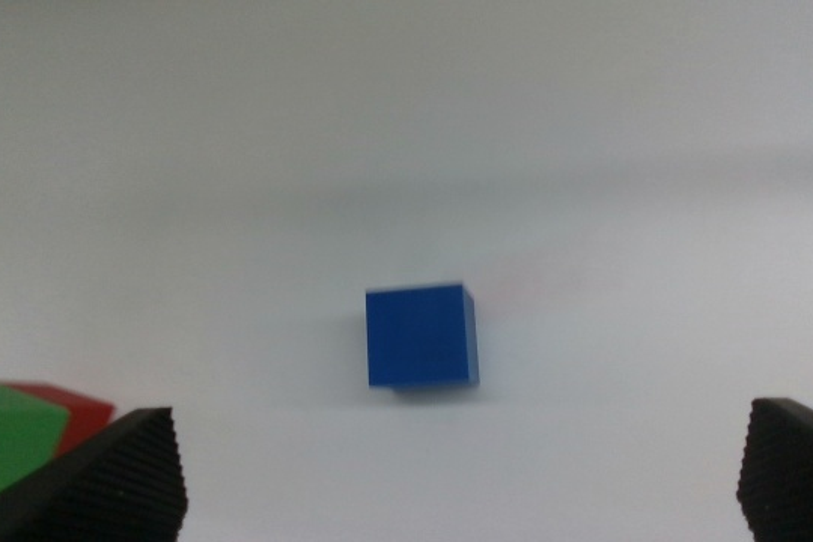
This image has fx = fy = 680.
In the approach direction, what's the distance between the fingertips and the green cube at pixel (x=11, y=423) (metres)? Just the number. 0.175
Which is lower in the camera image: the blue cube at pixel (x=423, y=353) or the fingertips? the fingertips
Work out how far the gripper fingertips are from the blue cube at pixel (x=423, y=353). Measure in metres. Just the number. 0.216
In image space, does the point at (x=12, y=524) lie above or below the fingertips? below
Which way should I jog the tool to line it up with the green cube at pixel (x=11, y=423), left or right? left
